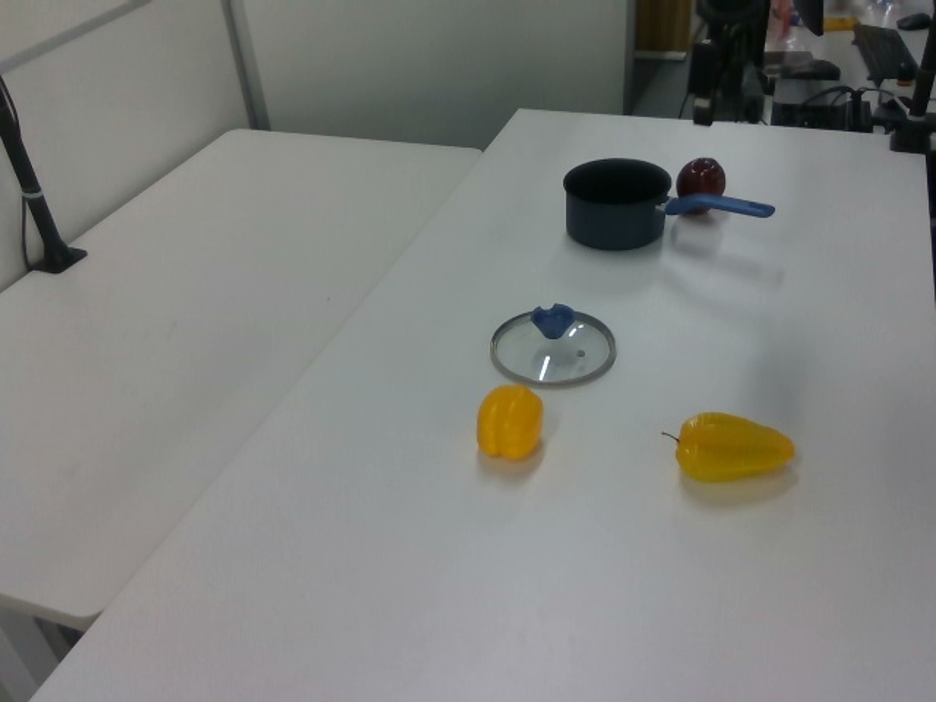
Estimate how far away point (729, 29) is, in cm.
98.1
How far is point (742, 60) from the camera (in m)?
1.056
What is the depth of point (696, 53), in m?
0.969
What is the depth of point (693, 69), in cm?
97.9
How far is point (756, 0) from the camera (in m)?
0.957
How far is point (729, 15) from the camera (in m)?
0.961
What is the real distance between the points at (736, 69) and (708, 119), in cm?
9.5
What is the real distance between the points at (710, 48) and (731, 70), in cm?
12.9
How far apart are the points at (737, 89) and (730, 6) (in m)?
0.145
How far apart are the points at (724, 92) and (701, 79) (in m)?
0.101
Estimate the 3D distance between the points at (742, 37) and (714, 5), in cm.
6.7
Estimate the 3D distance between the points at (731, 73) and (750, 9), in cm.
12.2
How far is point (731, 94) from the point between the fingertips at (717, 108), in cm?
4.3
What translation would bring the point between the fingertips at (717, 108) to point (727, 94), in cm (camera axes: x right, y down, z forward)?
2.0, -2.5, 2.8
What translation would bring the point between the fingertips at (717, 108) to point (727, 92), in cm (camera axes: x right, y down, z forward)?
2.0, -2.7, 2.7
